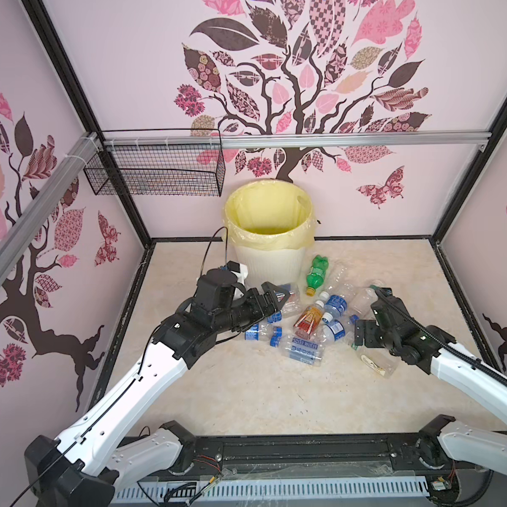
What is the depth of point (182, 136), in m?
0.933
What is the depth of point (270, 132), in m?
0.948
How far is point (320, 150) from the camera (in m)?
1.005
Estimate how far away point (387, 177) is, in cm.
109.9
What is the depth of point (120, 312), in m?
1.076
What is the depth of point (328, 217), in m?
1.282
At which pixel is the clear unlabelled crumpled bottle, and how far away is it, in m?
(339, 278), 1.052 m
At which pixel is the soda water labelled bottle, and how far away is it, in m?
(304, 351), 0.874 m
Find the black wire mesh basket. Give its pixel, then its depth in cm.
(100, 186), 90.0 cm
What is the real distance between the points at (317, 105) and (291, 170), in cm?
23.1
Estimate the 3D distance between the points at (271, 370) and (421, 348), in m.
0.464
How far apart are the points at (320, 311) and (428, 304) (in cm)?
38.5
